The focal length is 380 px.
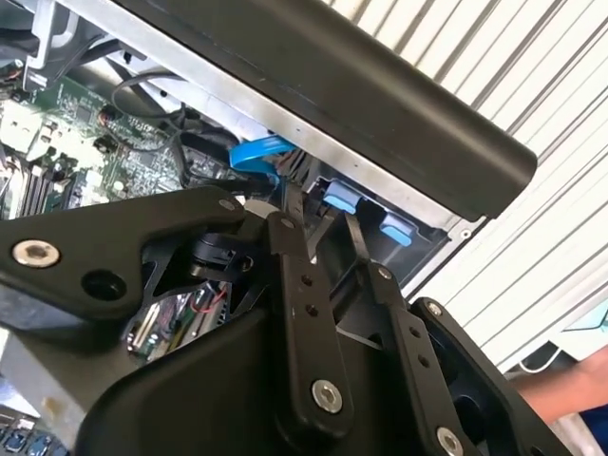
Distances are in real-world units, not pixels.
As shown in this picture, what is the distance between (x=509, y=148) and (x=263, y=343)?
0.443ft

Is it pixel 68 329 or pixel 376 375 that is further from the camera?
pixel 376 375

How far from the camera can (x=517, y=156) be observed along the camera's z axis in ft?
0.514

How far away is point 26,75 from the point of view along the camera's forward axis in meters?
0.159

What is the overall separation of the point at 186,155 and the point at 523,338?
1.353 ft

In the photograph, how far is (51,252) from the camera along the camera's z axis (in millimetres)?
67

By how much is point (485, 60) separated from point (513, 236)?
0.168 meters

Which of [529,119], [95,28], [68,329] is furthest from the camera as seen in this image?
[529,119]

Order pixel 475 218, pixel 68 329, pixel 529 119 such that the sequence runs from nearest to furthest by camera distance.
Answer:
pixel 68 329 → pixel 475 218 → pixel 529 119

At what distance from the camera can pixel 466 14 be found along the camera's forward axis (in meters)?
0.267

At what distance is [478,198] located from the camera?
6.35 inches

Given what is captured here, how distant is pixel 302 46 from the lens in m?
0.137

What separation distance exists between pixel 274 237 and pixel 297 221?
0.063 ft

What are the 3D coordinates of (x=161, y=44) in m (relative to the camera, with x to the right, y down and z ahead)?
(-0.053, -0.068, 0.139)

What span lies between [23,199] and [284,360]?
1.252ft

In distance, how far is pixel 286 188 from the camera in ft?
0.502

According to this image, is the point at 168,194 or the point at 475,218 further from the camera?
the point at 475,218

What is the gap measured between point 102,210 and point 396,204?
4.72 inches

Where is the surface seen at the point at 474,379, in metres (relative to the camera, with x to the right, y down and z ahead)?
(0.044, 0.039, 0.095)

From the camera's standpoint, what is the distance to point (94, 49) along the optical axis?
0.189 m

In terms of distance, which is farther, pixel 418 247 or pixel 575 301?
pixel 575 301

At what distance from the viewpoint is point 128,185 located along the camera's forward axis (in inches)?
13.33

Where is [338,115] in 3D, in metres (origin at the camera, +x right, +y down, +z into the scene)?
(0.014, -0.044, 0.148)
